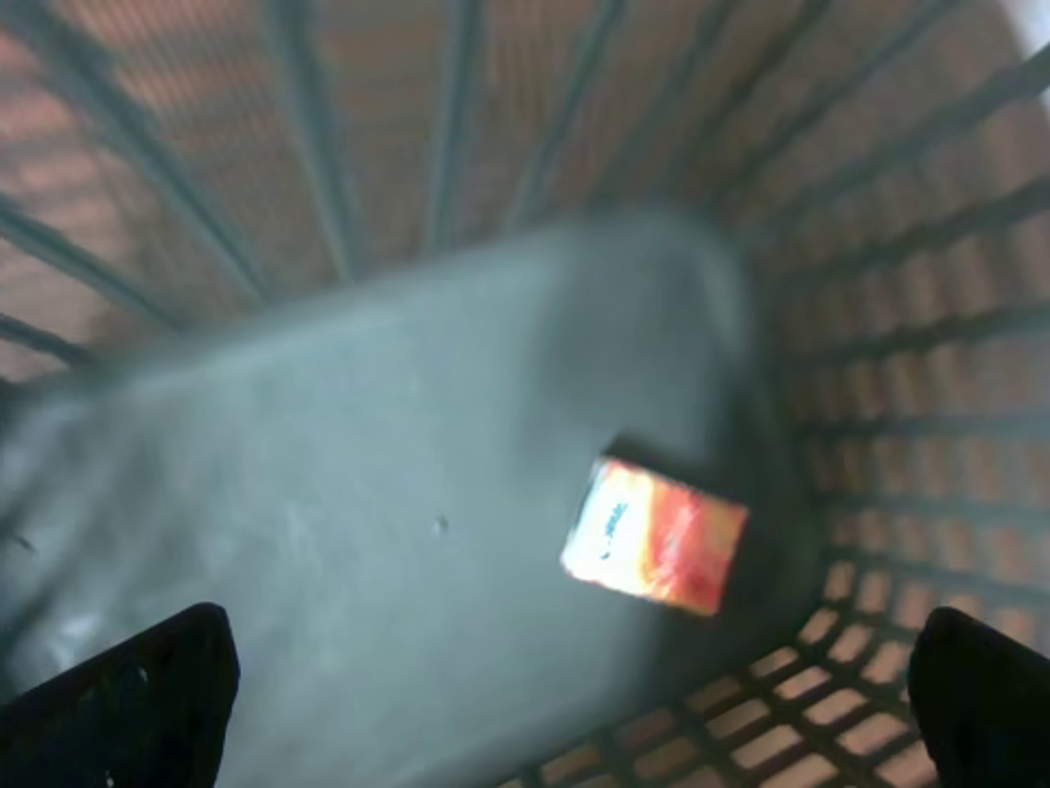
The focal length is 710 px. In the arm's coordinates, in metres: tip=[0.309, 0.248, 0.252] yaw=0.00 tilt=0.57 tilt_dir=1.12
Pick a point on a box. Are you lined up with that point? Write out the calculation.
Box: at (655, 537)
Spot straight below the gripper: (426, 491)
Offset right in the image ≈ 0.100 m
Offset up in the image ≈ -0.019 m
Image right, in the arm's axes = (cos(yaw), sin(yaw)) = (cos(0.00), sin(0.00)) = (1.000, 0.000)
Image up, in the arm's axes = (-sin(yaw), cos(yaw)) = (0.000, 1.000)
Move = offset right · image right + offset up · image up = 0.100 · (1.000, 0.000) + (-0.019) · (0.000, 1.000) = (0.100, -0.019) m
Goal = tip + move = (0.309, 0.248) + (0.100, -0.019) = (0.409, 0.229) m
Distance to move = √(0.100² + (-0.019)²) = 0.102 m
Lined up (within 0.02 m)? 0.102 ≥ 0.02, so no
